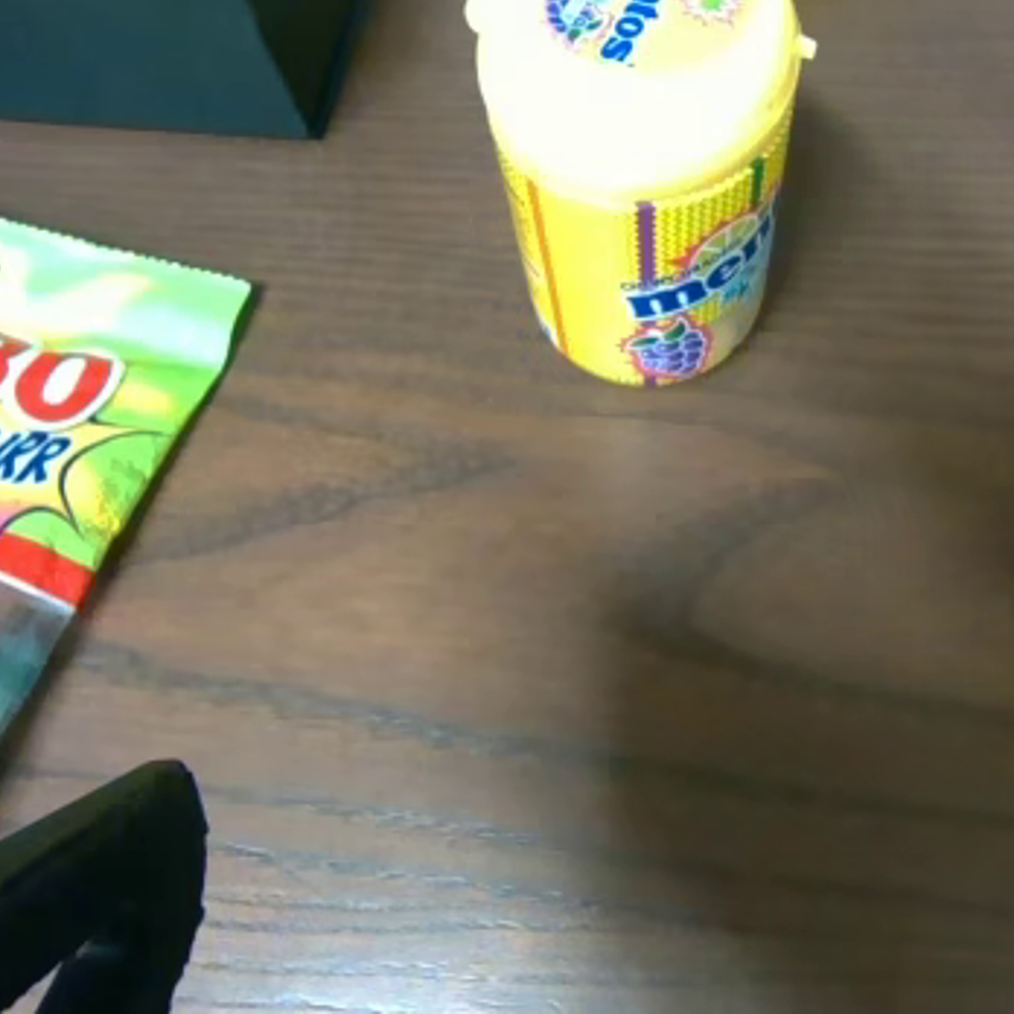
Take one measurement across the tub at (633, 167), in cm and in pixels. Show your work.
Real span ≈ 5.0 cm
Opposite edges: (502, 174), (782, 174)
Span in the image = 782 - 502 = 280 px
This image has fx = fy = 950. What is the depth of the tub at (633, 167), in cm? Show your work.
Depth = focal length · real span / span in the image = 950 · 5.0 / 280 = 17.0 cm
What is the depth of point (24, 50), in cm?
23.7
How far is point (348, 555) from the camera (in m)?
0.217
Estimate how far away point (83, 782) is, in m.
0.200
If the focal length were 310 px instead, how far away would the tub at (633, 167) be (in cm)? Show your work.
Depth = focal length · real span / span in the image = 310 · 5.0 / 280 = 5.5 cm
